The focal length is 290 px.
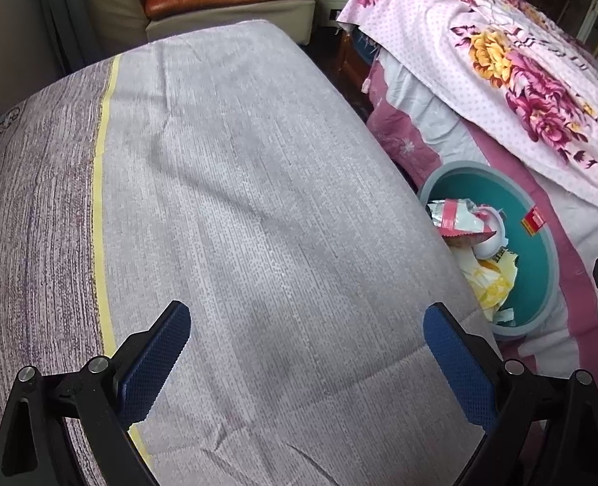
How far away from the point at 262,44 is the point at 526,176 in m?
0.43

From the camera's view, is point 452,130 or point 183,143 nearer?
point 183,143

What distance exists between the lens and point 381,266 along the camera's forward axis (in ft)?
0.65

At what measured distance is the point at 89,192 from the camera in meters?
0.20

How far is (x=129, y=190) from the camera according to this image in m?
0.21

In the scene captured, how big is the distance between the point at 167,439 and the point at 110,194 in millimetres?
190

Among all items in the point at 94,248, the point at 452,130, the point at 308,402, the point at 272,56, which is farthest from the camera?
the point at 452,130

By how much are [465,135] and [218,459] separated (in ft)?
1.86

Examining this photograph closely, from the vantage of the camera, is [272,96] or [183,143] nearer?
[183,143]

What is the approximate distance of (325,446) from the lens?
143mm

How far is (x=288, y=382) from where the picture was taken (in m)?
0.16

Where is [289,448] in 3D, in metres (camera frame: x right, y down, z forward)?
(-0.006, 0.122, 0.141)

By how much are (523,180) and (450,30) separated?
29.5 cm

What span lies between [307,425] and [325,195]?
0.535 ft

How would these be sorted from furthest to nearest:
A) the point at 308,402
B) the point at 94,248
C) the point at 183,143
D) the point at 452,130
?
the point at 452,130 > the point at 183,143 > the point at 94,248 > the point at 308,402

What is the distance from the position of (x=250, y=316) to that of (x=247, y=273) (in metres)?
0.03

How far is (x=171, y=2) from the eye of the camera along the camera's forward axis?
647mm

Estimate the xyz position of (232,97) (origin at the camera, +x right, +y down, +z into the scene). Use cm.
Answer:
(-6.8, -14.7, 26.4)

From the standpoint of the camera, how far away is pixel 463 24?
1.128ft

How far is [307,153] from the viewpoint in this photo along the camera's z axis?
239 millimetres

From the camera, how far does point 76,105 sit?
0.25m

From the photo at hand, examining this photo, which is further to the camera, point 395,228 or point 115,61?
point 115,61

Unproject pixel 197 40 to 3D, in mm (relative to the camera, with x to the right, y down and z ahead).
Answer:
(-145, -280, 318)
